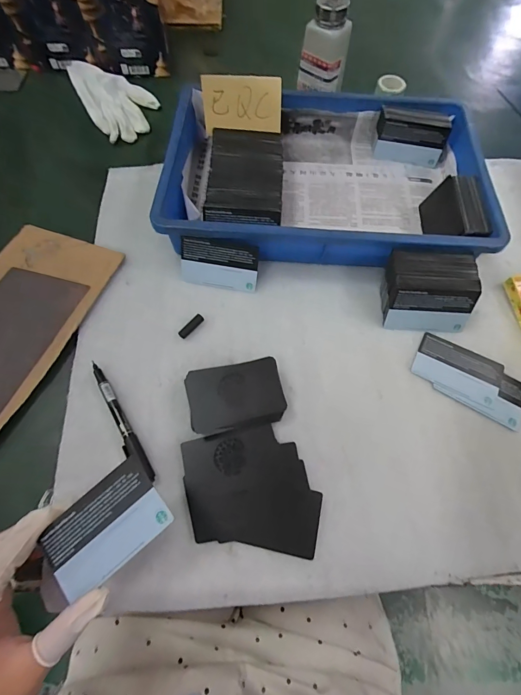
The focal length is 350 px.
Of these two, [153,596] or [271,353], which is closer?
[153,596]

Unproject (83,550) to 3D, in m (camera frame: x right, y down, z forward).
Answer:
(-0.119, 0.137, 0.242)

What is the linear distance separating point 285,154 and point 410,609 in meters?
1.077

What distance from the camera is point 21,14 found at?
18.84 inches

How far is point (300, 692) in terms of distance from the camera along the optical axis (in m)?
0.347

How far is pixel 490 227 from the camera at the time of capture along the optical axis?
1.211 feet

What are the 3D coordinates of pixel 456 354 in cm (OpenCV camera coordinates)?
(20.6, 0.7, 37.1)

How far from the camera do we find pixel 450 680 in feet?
2.829

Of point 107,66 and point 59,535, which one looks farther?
point 107,66

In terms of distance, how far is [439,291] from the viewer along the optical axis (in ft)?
1.156

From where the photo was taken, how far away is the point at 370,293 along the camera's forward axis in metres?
0.399

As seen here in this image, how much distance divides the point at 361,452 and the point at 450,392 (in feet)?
0.371

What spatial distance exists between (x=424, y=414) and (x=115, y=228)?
0.407 m

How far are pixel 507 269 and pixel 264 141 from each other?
1.081ft

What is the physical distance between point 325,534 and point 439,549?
98mm

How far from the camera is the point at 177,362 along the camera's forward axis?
0.362 meters

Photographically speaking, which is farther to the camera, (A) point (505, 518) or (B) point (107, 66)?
(B) point (107, 66)

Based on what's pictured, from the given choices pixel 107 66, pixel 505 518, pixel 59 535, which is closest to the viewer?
pixel 59 535

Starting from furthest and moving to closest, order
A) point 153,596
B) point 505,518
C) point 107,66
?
point 107,66
point 505,518
point 153,596

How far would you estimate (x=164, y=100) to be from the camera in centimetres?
52.9

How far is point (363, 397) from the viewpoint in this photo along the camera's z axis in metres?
0.352

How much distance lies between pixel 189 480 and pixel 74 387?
14.6cm

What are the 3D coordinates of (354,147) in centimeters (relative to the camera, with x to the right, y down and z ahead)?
(13.4, -28.6, 50.1)
